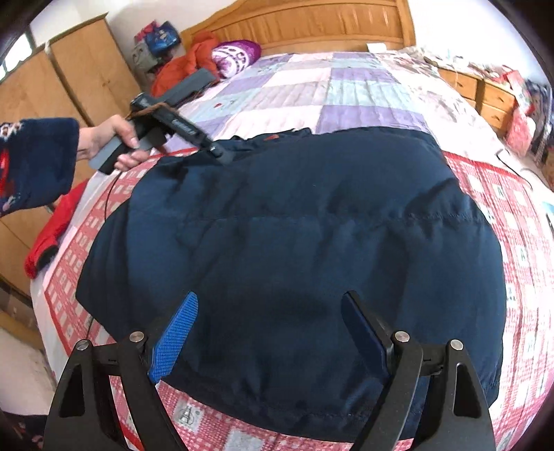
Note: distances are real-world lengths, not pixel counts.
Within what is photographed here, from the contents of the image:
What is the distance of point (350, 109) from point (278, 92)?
0.37 metres

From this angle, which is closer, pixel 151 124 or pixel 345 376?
pixel 345 376

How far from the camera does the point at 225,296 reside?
0.559 ft

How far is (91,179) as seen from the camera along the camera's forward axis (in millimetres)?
932

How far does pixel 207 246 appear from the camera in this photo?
204 millimetres

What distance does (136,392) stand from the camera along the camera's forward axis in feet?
0.13

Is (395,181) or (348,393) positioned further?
(395,181)

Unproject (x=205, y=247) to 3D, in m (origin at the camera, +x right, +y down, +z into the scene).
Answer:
(-0.066, 0.011, 0.204)

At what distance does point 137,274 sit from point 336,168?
0.788 ft

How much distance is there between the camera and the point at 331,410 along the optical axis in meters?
0.10

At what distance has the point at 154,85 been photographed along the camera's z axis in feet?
3.85

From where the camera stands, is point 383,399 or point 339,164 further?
point 339,164

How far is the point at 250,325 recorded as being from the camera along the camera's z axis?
6.01 inches

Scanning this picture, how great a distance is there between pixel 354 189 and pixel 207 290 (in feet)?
0.53

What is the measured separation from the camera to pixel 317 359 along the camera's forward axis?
12.5 cm

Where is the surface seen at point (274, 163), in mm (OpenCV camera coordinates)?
(3, -81, 232)

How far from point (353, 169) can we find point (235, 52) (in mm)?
1611

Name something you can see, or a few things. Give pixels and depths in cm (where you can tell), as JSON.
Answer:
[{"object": "wooden wardrobe", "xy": [80, 69]}, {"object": "dark patterned sleeve", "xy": [35, 162]}, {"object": "wooden headboard", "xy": [311, 24]}, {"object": "navy padded jacket", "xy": [294, 243], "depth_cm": 17.7}, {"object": "red-and-white checked cover", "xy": [501, 215]}, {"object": "red garment", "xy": [52, 228]}]
